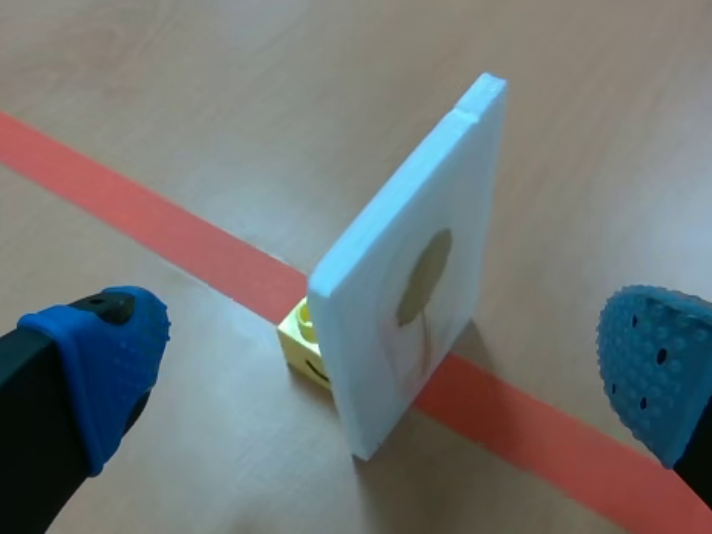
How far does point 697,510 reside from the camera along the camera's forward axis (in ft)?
0.462

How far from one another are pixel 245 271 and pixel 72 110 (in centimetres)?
10.6

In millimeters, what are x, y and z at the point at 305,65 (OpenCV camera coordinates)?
(-20, -79, 236)

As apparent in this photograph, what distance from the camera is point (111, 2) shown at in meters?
0.266

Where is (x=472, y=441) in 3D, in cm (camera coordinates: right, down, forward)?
(2.9, 4.4, 15.2)

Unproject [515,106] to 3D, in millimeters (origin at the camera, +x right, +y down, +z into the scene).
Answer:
(57, -57, 218)

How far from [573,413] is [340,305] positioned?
9.3 cm

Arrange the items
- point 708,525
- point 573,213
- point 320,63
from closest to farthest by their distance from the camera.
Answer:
1. point 708,525
2. point 573,213
3. point 320,63

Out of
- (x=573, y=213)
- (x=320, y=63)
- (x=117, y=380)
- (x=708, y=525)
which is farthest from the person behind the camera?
(x=320, y=63)

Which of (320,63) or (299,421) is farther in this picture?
(320,63)

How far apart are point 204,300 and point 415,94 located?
0.109 meters

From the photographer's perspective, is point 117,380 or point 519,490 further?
point 519,490

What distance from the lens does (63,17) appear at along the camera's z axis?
0.262 meters

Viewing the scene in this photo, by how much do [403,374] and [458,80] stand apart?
0.132 metres

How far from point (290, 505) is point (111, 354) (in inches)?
2.80

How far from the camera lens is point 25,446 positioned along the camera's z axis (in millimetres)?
79

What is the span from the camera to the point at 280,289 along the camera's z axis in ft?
0.589

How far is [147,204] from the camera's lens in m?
0.201

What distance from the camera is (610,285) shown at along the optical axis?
0.577 feet

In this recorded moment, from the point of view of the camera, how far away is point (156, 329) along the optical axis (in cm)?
10.8

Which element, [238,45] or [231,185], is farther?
[238,45]

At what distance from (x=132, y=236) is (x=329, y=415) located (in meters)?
0.089

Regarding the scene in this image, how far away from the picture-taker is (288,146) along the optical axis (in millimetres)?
212
